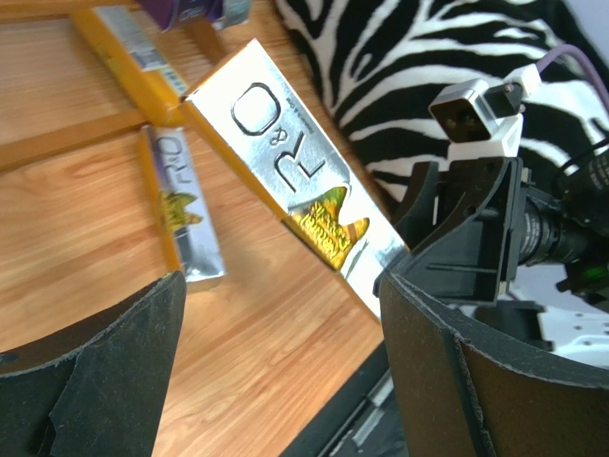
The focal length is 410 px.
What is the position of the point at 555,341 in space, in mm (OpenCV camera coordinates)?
(277, 125, 464)

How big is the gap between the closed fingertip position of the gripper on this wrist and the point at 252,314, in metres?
0.326

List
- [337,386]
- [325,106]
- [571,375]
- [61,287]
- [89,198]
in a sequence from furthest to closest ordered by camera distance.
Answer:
[325,106]
[337,386]
[89,198]
[61,287]
[571,375]

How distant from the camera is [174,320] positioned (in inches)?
5.24

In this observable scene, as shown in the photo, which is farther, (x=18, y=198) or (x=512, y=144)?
(x=18, y=198)

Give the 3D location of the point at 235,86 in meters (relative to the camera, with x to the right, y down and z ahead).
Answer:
(-0.035, -0.071, 0.204)

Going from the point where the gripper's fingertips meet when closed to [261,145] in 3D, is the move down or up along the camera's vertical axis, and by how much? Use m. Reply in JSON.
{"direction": "up", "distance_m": 0.064}

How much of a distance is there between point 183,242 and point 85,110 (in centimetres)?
20.3

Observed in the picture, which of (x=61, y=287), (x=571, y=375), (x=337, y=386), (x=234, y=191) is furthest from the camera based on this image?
(x=234, y=191)

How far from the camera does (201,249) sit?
0.417 metres

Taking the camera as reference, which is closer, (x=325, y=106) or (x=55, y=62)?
(x=55, y=62)

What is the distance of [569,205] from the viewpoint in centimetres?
31.8

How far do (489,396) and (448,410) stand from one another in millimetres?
20

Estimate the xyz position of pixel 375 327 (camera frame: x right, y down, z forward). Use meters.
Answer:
(0.094, 0.133, 0.558)

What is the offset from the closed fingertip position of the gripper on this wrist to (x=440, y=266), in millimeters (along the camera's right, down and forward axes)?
(96, 4, 121)

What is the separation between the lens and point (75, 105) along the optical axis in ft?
1.494

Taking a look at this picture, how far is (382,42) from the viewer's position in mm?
609

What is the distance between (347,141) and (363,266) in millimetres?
480

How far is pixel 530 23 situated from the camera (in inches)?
23.48

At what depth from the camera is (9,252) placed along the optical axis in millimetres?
352

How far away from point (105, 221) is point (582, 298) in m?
0.451

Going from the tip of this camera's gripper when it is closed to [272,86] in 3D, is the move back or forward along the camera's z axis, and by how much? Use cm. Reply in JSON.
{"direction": "forward", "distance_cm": 6.5}

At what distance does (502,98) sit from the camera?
0.955 feet

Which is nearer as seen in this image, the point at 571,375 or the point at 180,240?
the point at 571,375

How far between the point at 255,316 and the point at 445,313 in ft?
1.228

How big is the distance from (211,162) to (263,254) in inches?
5.46

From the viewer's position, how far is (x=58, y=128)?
0.430 m
